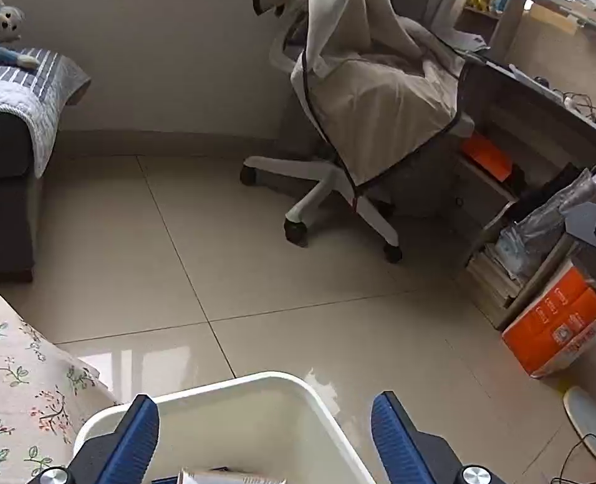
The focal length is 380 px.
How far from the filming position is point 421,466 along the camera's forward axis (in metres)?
0.08

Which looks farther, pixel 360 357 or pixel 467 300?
pixel 467 300

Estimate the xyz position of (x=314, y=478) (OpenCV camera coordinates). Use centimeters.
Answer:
(2.0, 23.0, 32.7)

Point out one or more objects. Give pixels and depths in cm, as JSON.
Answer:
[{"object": "orange bag", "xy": [557, 323], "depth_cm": 91.0}, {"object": "white bin", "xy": [355, 466], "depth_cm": 28.7}, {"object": "cloth-draped office chair", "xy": [367, 99], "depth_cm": 79.0}]

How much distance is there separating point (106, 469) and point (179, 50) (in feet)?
4.09

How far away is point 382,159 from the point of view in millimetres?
850

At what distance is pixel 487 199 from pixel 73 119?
1579mm

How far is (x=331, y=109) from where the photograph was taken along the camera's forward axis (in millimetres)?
796

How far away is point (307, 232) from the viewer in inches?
42.21

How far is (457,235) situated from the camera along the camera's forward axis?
161.5 centimetres

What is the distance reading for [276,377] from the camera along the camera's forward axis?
339 mm

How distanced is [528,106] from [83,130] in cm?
159.6

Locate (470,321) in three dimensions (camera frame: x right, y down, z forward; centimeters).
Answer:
(53.0, 22.4, 107.5)

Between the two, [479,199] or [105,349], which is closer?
[105,349]

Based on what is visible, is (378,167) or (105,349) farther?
(378,167)

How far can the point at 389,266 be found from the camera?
1150mm

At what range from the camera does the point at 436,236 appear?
1.50 meters

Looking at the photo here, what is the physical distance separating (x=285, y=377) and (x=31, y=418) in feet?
0.75
